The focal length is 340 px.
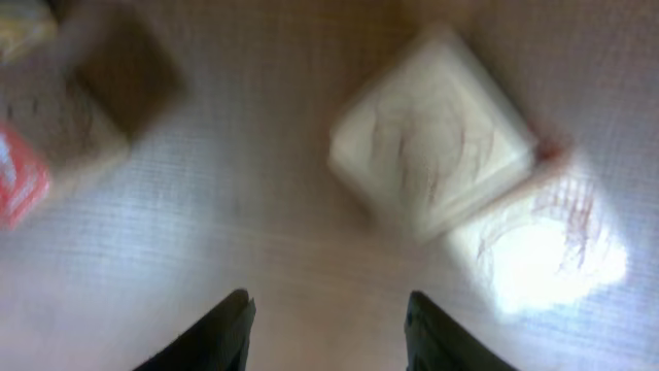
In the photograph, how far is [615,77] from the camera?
82 mm

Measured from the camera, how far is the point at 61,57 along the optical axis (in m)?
0.107

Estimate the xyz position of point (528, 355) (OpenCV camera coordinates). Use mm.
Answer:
(74, 62, 120)

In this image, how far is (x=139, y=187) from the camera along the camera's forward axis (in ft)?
0.401

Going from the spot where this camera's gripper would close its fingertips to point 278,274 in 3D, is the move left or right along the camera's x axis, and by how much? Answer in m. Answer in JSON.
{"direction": "left", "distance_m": 0.018}

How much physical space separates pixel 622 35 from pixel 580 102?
0.016m

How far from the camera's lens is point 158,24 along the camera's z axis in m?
0.097

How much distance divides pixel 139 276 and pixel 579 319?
0.167 metres

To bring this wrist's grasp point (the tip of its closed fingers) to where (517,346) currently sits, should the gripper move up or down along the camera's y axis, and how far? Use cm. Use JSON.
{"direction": "down", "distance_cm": 2.4}

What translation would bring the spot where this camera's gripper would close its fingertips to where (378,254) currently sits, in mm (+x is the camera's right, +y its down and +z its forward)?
(18, -11, 20)

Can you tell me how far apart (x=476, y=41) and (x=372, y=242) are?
0.220 feet

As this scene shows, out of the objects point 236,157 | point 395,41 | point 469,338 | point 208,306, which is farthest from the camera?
point 208,306

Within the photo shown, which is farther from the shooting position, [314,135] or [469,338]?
[314,135]

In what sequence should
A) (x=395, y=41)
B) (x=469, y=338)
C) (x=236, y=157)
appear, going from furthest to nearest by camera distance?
(x=236, y=157), (x=395, y=41), (x=469, y=338)

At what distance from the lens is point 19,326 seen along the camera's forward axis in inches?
6.79

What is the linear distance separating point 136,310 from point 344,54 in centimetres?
14.3

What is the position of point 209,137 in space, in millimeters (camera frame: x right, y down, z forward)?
(-38, -15, 109)

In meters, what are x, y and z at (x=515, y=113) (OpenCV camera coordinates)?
(0.051, -0.019, 0.089)

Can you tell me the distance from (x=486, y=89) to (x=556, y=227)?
48 mm

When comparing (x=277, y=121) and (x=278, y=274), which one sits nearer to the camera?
(x=277, y=121)

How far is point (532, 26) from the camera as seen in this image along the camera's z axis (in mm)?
81

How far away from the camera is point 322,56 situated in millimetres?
93

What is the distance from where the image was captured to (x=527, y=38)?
0.269 feet

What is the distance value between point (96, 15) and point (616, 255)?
0.172 m

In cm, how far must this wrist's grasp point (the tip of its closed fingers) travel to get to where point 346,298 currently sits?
3.2

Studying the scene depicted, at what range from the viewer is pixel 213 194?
0.118m
